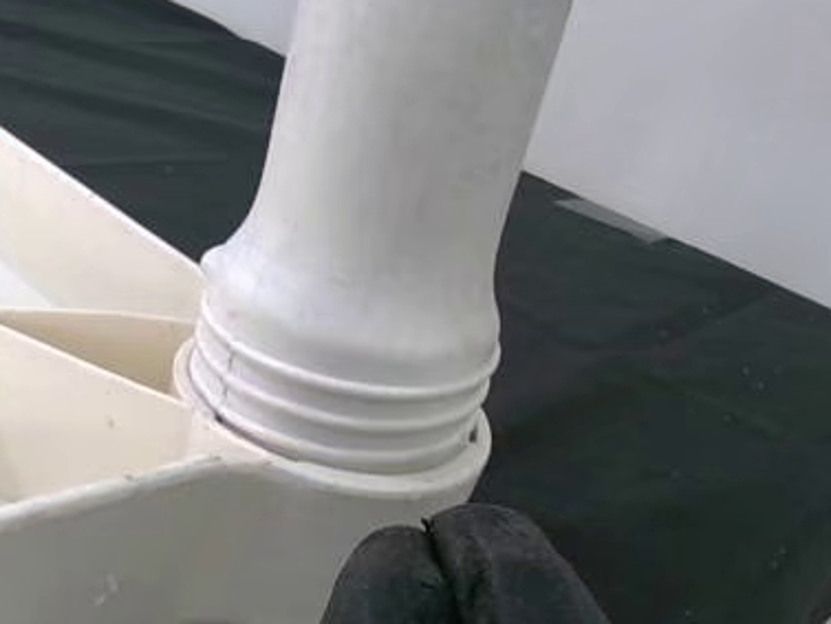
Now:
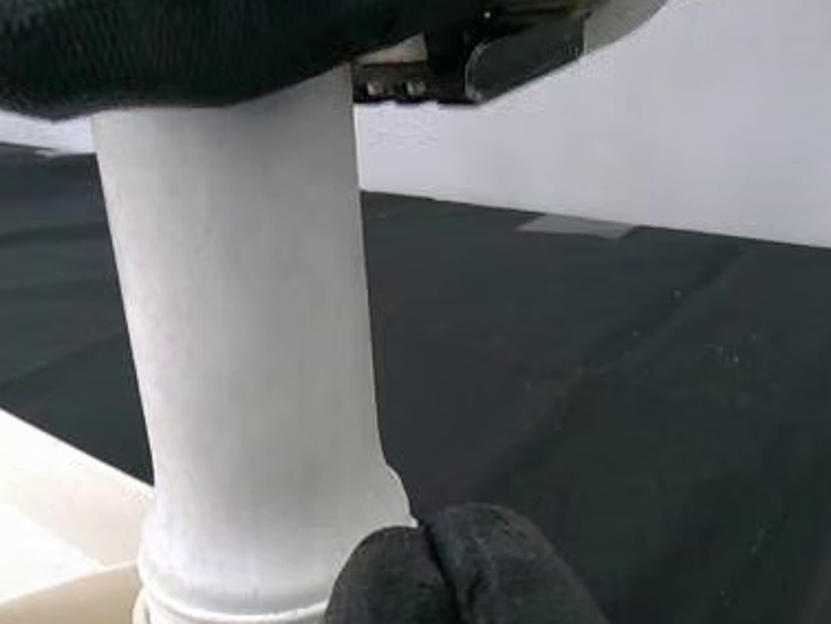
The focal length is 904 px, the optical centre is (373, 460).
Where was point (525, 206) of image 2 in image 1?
[561, 183]
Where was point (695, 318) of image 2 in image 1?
[720, 339]
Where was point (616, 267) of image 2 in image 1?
[647, 268]
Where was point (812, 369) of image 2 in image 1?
[827, 420]
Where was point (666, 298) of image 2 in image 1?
[694, 312]
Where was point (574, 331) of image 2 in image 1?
[604, 312]
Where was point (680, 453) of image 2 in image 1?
[701, 456]
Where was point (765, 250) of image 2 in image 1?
[788, 300]
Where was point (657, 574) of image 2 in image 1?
[677, 563]
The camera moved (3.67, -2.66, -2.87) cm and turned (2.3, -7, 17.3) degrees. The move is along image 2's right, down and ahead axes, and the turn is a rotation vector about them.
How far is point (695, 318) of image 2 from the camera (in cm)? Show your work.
Match in image 1: (720, 339)
Lens distortion: small
With the camera's turn undone = (720, 339) rotated by (-2.3, 7, -17.3) degrees = (799, 251)
Shift in x = 799 - 695 = 104 px
Pixels from centre = 799 - 373 = 426 px
Depth = (focal length * move right - pixels from centre * move ahead) / shift = (904 * 3.67 - 426 * (-2.87)) / 104 = (3317.68 - (-1222.62)) / 104 = 4540.3 / 104 = 43.7 cm
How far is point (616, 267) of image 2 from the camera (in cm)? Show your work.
Match in image 1: (647, 268)
Lens distortion: small
With the camera's turn undone = (647, 268) rotated by (-2.3, 7, -17.3) degrees = (700, 206)
Shift in x = 700 - 616 = 84 px
Pixels from centre = 700 - 373 = 327 px
Depth = (focal length * move right - pixels from centre * move ahead) / shift = (904 * 3.67 - 327 * (-2.87)) / 84 = (3317.68 - (-938.49)) / 84 = 4256.17 / 84 = 50.7 cm
